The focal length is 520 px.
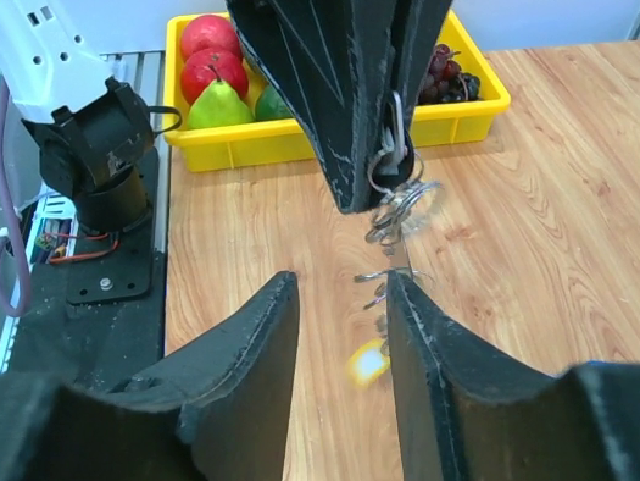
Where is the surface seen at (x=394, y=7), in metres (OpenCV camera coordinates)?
(0.019, -0.060, 0.133)

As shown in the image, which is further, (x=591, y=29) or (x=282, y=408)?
(x=591, y=29)

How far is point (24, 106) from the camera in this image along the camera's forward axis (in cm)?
39.1

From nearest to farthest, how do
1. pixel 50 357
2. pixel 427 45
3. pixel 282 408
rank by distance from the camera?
pixel 282 408 → pixel 427 45 → pixel 50 357

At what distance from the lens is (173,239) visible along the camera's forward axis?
518 mm

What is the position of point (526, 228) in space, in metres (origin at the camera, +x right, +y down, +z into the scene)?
(0.210, -0.012, 0.522)

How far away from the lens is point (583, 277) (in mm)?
483

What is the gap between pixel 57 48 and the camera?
1.233 feet

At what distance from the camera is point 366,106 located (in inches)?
5.84

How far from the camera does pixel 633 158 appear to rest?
1.935 feet

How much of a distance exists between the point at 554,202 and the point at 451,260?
0.146 m

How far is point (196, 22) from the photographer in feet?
2.100

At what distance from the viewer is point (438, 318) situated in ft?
0.349

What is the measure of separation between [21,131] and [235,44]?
0.268 meters

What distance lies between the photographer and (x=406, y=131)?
0.159 metres

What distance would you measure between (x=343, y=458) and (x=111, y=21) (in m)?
0.616

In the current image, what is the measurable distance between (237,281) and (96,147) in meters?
0.164

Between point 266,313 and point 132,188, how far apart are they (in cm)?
41.3

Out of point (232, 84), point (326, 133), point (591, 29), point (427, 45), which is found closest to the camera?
point (427, 45)

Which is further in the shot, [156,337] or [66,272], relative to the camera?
[66,272]

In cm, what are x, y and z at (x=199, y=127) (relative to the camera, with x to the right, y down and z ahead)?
(-12.5, -11.8, 55.0)

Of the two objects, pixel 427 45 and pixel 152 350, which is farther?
pixel 152 350

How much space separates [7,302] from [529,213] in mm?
501
